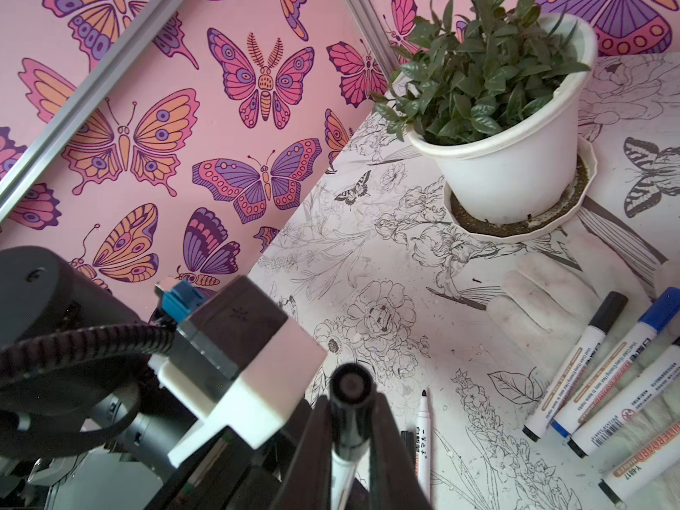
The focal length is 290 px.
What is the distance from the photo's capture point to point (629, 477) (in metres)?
0.191

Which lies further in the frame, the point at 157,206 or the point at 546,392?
the point at 157,206

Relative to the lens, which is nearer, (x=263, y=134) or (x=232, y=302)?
(x=232, y=302)

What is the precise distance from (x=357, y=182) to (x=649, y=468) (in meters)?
0.500

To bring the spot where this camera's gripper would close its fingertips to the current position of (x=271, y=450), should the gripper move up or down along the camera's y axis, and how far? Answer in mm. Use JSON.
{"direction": "down", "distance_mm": 42}

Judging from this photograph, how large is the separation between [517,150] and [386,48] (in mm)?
565

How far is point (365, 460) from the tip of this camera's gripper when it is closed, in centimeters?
27.7

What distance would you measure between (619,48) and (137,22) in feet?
2.300

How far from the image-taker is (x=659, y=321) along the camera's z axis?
0.696ft

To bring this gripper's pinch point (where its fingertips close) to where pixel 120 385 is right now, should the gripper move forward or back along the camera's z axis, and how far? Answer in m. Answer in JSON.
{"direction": "forward", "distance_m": 0.061}

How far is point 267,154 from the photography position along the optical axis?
66.3cm

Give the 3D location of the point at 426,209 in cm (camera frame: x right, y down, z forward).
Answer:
(13.3, -6.5, 43.2)

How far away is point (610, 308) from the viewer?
23.6cm

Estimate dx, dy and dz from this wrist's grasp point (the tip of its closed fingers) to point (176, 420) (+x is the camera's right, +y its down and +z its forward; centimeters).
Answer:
(-8.8, 3.1, 5.6)

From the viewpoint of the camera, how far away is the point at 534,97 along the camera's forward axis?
242 millimetres

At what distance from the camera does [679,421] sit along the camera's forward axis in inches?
7.45

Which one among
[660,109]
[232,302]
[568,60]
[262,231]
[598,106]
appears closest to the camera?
[232,302]

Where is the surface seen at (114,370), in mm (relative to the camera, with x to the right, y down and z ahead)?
(-112, 53, 147)

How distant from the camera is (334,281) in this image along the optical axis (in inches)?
19.03

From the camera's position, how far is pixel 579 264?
27.3 cm

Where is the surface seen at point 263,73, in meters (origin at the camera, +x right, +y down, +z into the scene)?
(-0.158, -0.352, 0.595)

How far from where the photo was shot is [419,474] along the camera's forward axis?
0.275m

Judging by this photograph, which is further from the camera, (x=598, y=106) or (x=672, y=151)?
(x=598, y=106)

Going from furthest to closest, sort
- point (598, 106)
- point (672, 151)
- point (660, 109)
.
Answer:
point (598, 106) > point (660, 109) > point (672, 151)

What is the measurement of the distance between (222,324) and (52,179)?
63.3 centimetres

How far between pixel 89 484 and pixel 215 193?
66.2cm

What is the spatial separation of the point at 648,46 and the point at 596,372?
15.28 inches
